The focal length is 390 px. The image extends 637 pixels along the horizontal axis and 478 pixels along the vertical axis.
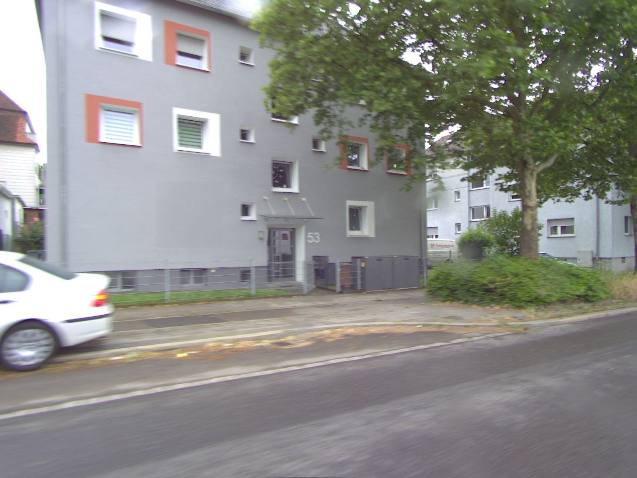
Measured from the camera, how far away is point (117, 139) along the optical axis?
12.7 metres

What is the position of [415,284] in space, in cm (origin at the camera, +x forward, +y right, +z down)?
(1572, 388, 174)

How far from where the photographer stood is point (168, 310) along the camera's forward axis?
9.35 meters

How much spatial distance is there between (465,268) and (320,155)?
27.9ft

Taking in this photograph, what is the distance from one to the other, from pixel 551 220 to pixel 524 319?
897 inches

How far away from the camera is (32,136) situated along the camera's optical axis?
34611mm

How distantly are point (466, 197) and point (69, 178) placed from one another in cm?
2852

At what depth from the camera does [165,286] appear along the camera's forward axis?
1313 cm

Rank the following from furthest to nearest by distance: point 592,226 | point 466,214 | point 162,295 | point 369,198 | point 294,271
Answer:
1. point 466,214
2. point 592,226
3. point 369,198
4. point 294,271
5. point 162,295

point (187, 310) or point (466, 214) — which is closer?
point (187, 310)

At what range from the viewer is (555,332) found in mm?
6797

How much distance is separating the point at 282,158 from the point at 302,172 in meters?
0.97

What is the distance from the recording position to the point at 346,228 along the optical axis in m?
17.2

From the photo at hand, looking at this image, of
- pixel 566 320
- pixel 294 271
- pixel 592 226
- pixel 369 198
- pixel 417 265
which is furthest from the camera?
pixel 592 226

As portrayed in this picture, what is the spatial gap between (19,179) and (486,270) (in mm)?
39175

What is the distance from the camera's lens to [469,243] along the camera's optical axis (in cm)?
1936

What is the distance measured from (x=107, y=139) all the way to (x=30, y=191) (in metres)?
29.0

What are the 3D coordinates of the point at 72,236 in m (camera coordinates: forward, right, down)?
(11.74, -7.48, -0.09)

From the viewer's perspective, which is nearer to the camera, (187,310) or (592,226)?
(187,310)

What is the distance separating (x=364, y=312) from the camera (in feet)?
28.4

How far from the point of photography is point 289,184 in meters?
16.4

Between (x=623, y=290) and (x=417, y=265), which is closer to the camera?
(x=623, y=290)

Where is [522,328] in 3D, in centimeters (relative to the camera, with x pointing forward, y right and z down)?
(703, 361, 153)
